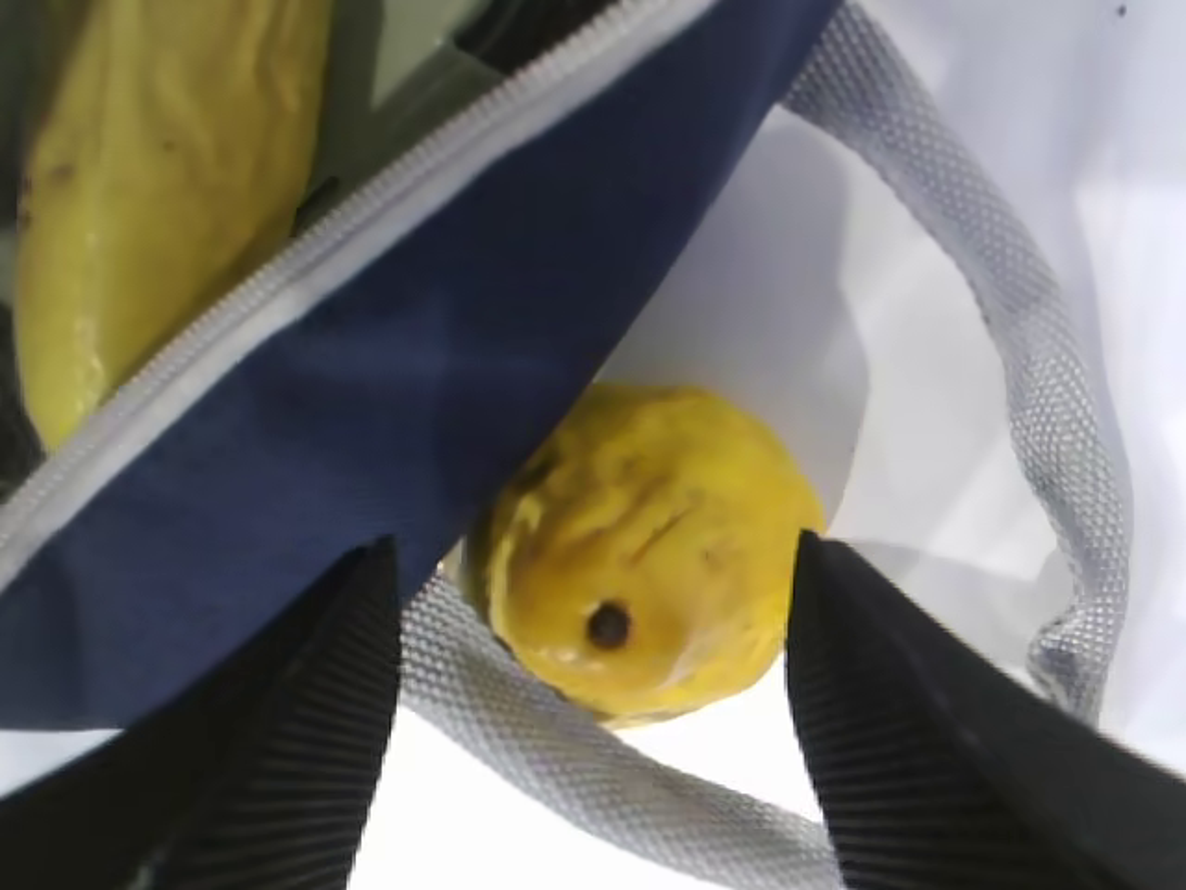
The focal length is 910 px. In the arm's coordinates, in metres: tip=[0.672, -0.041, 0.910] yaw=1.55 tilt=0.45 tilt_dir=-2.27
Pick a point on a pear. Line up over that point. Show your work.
Pear: pixel (651, 538)
Where the gripper would land: (626, 564)
Offset right in the image ~ 0.002 m
Offset up in the image ~ 0.003 m
Image right, in the arm's axes = (cos(yaw), sin(yaw)) = (cos(1.55), sin(1.55)) = (0.021, 1.000)
Image up, in the arm's axes = (-sin(yaw), cos(yaw)) = (-1.000, 0.021)
Move = offset right * image right + offset up * image up = 0.002 * (0.021, 1.000) + 0.003 * (-1.000, 0.021) = (-0.003, 0.002) m
Target = tip + move = (0.672, -0.041) + (-0.003, 0.002) = (0.669, -0.039) m
Distance to move = sqrt((-0.003)**2 + 0.002**2) = 0.004 m
Lined up to begin with (within 0.02 m)? 0.004 < 0.02, so yes
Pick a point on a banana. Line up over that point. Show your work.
Banana: pixel (149, 204)
Where the gripper would land: (626, 564)
Offset right in the image ~ -0.066 m
Offset up in the image ~ 0.053 m
Image right, in the arm's axes = (cos(yaw), sin(yaw)) = (cos(1.55), sin(1.55)) = (0.021, 1.000)
Image up, in the arm's axes = (-sin(yaw), cos(yaw)) = (-1.000, 0.021)
Move = offset right * image right + offset up * image up = -0.066 * (0.021, 1.000) + 0.053 * (-1.000, 0.021) = (-0.054, -0.065) m
Target = tip + move = (0.672, -0.041) + (-0.054, -0.065) = (0.618, -0.106) m
Distance to move = sqrt((-0.054)**2 + (-0.065)**2) = 0.085 m
Lined up to begin with (within 0.02 m)? 0.085 >= 0.02, so no
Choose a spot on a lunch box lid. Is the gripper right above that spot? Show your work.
Lunch box lid: pixel (399, 67)
Where the gripper would land: (626, 564)
Offset right in the image ~ -0.049 m
Offset up in the image ~ 0.079 m
Image right, in the arm's axes = (cos(yaw), sin(yaw)) = (cos(1.55), sin(1.55)) = (0.021, 1.000)
Image up, in the arm's axes = (-sin(yaw), cos(yaw)) = (-1.000, 0.021)
Move = offset right * image right + offset up * image up = -0.049 * (0.021, 1.000) + 0.079 * (-1.000, 0.021) = (-0.080, -0.047) m
Target = tip + move = (0.672, -0.041) + (-0.080, -0.047) = (0.592, -0.088) m
Distance to move = sqrt((-0.080)**2 + (-0.047)**2) = 0.093 m
Lined up (within 0.02 m)? 0.093 >= 0.02, so no
